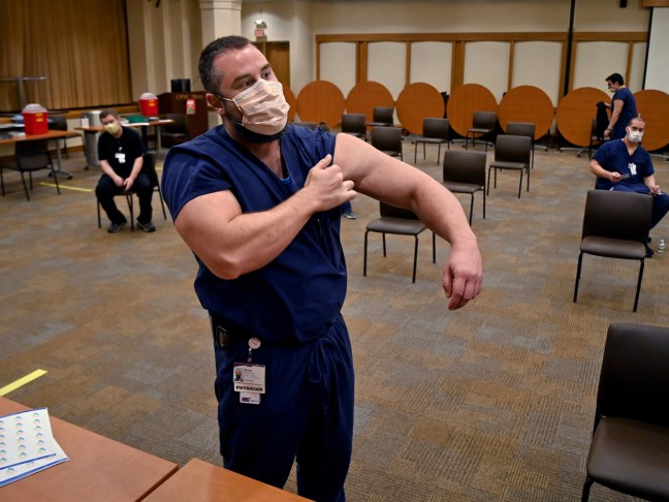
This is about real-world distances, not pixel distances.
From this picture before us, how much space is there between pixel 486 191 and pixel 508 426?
17.4 ft

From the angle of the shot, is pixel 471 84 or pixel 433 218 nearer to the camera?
pixel 433 218

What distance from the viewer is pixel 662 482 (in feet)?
6.61

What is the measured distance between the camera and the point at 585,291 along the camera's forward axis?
4.79 meters

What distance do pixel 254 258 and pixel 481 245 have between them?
487 cm

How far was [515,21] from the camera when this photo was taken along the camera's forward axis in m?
12.6

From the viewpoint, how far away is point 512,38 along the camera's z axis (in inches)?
496

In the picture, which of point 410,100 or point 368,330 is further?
point 410,100

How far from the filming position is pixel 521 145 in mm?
7575

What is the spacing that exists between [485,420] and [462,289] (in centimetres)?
188

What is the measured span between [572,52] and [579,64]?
27cm

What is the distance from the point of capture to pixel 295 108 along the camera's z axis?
1347 cm

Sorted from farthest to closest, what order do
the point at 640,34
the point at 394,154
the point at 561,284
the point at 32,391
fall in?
the point at 640,34, the point at 394,154, the point at 561,284, the point at 32,391

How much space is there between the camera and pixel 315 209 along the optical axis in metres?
1.40

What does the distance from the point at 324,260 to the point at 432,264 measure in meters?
3.93

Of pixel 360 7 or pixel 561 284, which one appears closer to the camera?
pixel 561 284

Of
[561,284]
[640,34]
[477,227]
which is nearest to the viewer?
[561,284]

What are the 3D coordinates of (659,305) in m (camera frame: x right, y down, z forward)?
(2.29, 0.38, 4.54)

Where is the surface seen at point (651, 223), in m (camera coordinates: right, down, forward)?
(2.74, -0.24, 5.55)

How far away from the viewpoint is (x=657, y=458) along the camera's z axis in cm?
212

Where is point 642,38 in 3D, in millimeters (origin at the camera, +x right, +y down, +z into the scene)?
(5570, -3838, 11644)

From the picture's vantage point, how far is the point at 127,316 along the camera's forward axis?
14.2 feet

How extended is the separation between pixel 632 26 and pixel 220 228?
12.5 m
